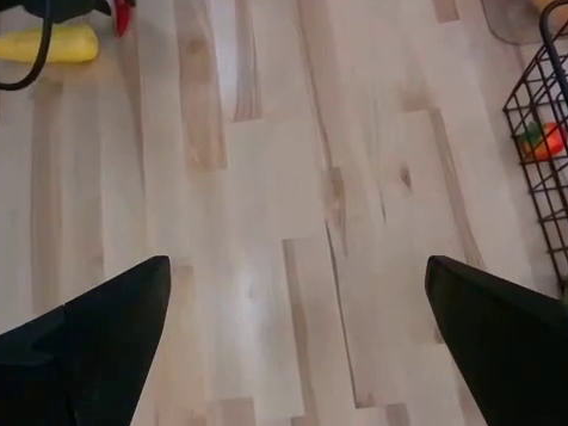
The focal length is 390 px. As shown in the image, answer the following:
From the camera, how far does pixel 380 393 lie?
33.7cm

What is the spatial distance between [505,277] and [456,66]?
0.216m

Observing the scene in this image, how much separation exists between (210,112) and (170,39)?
0.105m

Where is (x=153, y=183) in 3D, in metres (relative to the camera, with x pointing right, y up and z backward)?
(-0.133, 0.031, -0.391)

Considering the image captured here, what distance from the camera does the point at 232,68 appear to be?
0.416 m

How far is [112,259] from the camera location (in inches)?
14.79

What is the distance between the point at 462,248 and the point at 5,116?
1.635ft

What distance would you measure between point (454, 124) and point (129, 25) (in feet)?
1.219

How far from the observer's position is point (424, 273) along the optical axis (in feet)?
1.175

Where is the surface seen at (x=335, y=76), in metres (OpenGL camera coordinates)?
(0.054, 0.143, -0.407)

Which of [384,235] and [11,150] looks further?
[11,150]

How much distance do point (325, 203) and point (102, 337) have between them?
12.54 inches

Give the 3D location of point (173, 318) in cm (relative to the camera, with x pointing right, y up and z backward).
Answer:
(-10.4, -9.8, -36.0)

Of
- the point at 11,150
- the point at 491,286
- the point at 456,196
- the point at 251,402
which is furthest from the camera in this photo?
the point at 11,150

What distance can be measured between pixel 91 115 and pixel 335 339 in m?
0.343

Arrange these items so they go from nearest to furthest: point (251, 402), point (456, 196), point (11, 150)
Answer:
point (251, 402)
point (456, 196)
point (11, 150)

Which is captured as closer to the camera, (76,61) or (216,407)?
(216,407)

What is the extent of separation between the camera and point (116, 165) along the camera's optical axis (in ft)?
1.304

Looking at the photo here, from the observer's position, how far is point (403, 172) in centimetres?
38.1

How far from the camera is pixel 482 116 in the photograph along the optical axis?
1.277ft

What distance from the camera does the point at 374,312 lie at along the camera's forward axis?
1.158 feet

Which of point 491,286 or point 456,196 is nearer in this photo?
point 491,286

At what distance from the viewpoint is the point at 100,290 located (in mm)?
81
